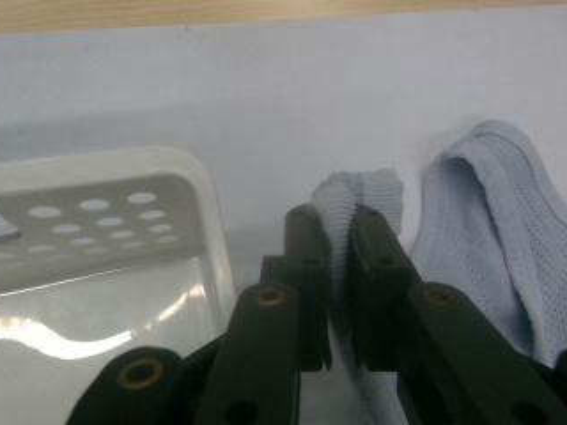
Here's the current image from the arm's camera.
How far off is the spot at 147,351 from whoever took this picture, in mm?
It's roughly 63 mm from the lens.
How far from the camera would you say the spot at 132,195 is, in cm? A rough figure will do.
It's roughly 12 cm from the lens.
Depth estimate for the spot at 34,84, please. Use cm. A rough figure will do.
That's 21 cm.
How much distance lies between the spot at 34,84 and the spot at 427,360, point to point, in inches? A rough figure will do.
Best guess: 9 in.
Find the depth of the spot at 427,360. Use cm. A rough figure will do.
Depth: 6 cm.
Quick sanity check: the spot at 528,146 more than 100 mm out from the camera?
yes
